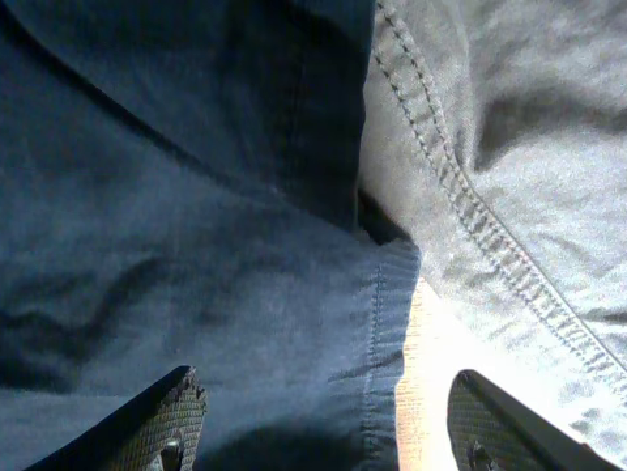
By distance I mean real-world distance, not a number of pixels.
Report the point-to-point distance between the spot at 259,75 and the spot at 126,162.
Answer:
4.9 cm
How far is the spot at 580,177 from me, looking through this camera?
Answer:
10.9 cm
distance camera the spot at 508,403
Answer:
7.2 cm
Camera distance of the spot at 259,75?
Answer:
11.0 cm
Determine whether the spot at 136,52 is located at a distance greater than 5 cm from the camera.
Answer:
yep
